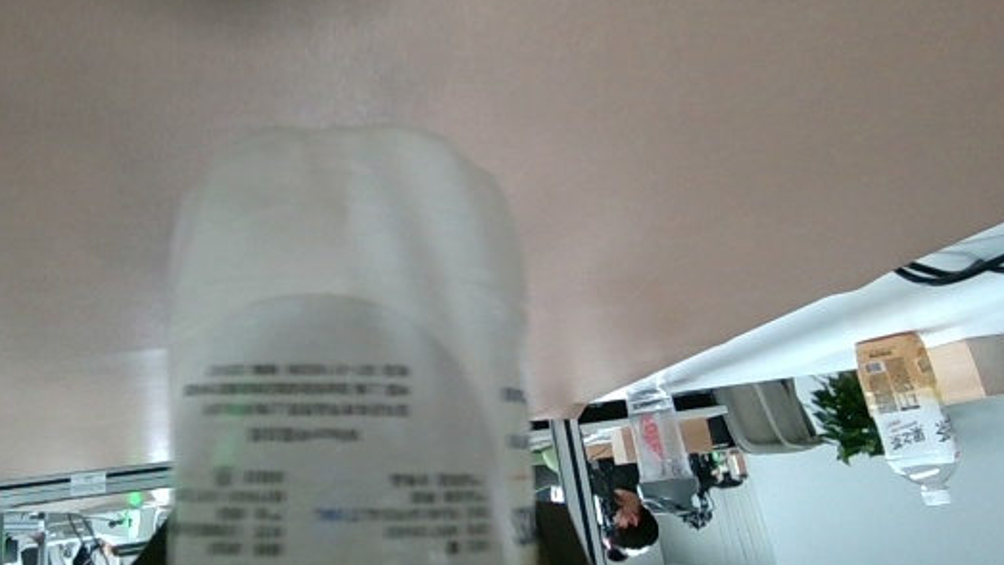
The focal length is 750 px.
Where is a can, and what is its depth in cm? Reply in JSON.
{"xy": [344, 439], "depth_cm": 12.0}
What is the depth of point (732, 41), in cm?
22.8
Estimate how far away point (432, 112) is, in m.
0.247
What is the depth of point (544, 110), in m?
0.256
